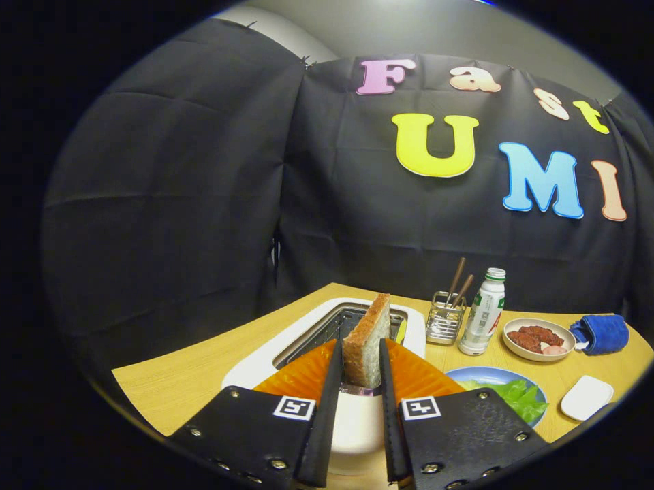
So which is further, the white bottle at (484, 315) or point (259, 127)?
1. point (259, 127) 2. the white bottle at (484, 315)
-> 1.
what depth is the white toaster at (333, 333) at
1. 22.3 cm 2. 44.2 cm
-> 1.
the depth at point (299, 120)?
1. 85.5 cm 2. 48.8 cm
-> 1.
Distance of the blue plate at (490, 374) from the lens?
1. 39.2 cm 2. 134.2 cm 3. 21.2 cm 4. 72.5 cm
-> 3.
the depth at point (495, 339)?
1. 17.9 cm 2. 118.7 cm 3. 63.2 cm 4. 33.7 cm
-> 4.
What distance is point (204, 309) from the camera at?
1. 26.8 cm 2. 67.2 cm 3. 42.4 cm
-> 2.
